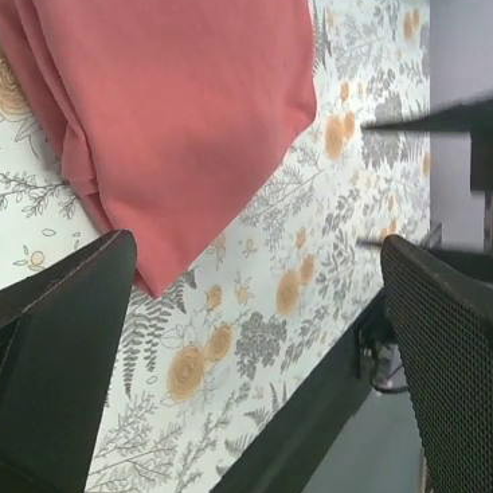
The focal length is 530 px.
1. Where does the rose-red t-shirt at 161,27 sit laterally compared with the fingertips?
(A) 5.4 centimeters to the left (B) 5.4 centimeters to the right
(A)
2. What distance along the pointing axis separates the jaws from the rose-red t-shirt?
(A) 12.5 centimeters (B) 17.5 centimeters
(B)
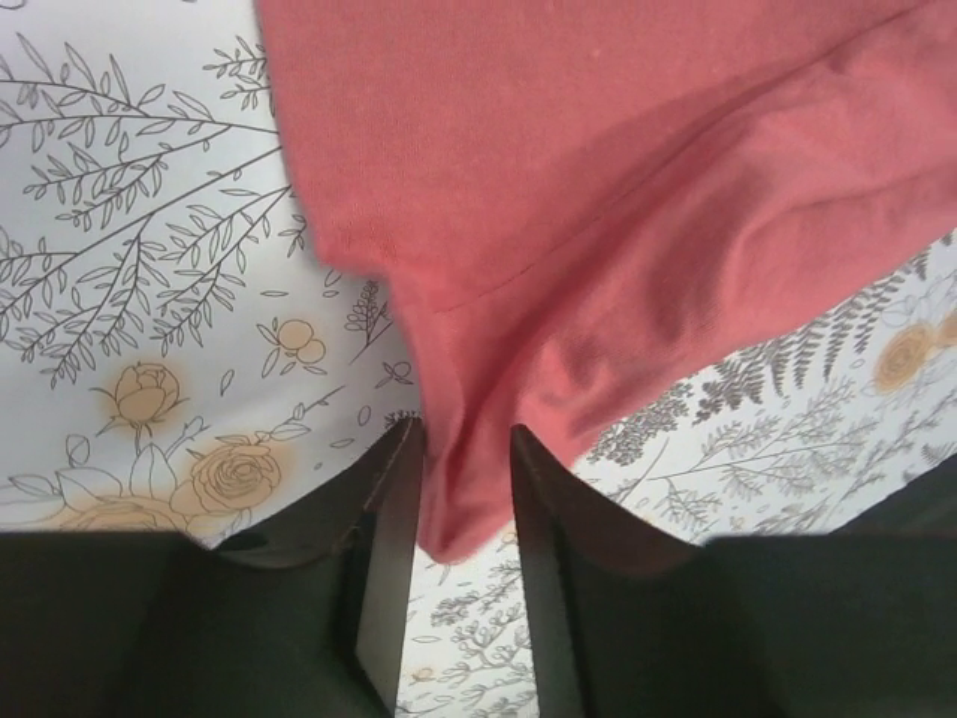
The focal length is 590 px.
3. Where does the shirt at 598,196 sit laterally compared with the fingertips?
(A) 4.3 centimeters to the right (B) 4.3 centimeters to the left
(A)
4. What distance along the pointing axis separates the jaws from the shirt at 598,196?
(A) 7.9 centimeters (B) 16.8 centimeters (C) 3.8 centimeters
(A)
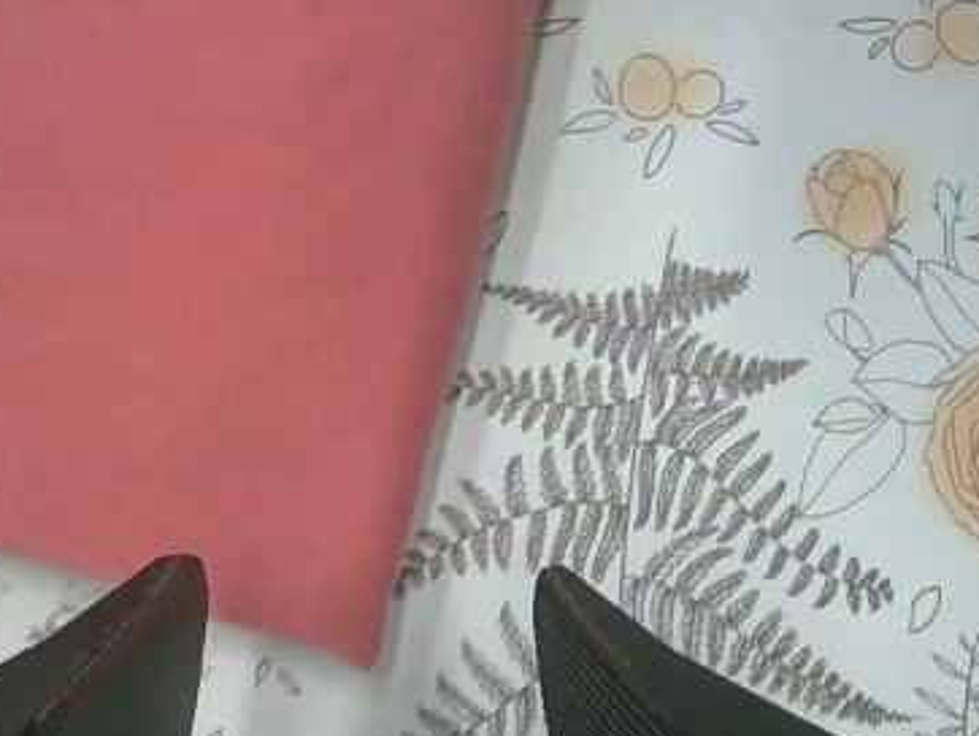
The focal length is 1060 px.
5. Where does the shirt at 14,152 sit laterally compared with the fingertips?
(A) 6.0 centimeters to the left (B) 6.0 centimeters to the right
(A)
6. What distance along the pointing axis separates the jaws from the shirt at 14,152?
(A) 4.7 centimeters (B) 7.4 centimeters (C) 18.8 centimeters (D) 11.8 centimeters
(B)
